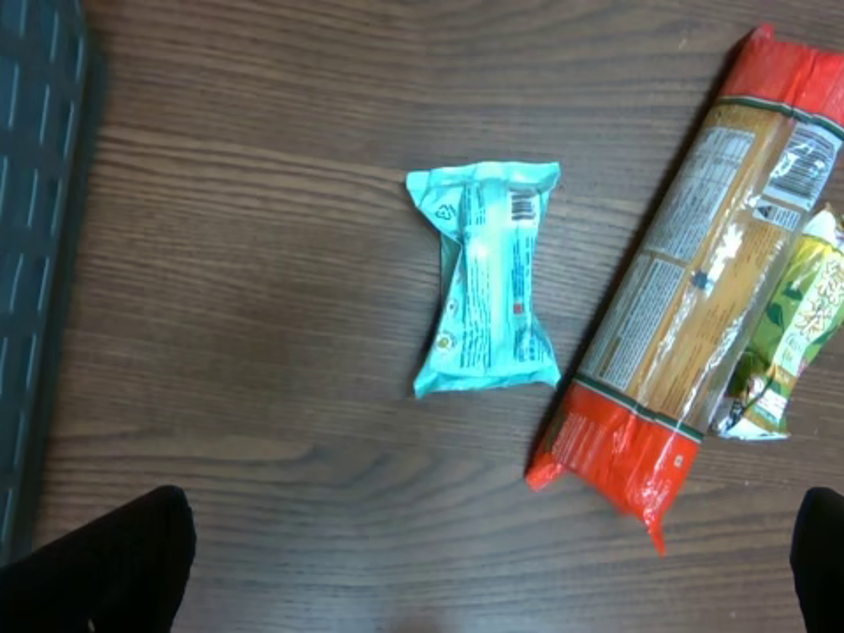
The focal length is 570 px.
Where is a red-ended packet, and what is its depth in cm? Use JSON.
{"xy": [628, 428], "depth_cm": 29.7}
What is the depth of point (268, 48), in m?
0.320
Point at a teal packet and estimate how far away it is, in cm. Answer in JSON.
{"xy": [484, 199], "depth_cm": 30.3}
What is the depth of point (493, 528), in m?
0.339
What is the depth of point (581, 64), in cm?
34.1
